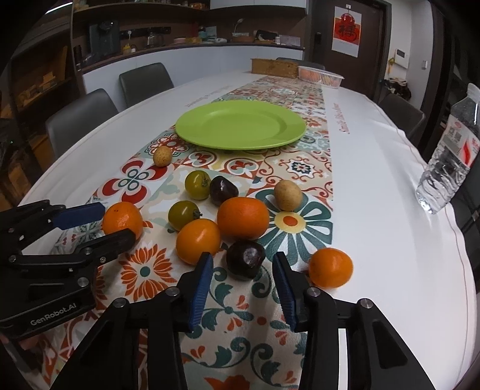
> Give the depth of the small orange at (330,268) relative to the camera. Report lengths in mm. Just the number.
111
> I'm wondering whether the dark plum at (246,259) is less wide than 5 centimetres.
Yes.
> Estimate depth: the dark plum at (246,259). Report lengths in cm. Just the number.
12.1
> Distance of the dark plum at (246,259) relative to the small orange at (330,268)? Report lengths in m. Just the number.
0.058
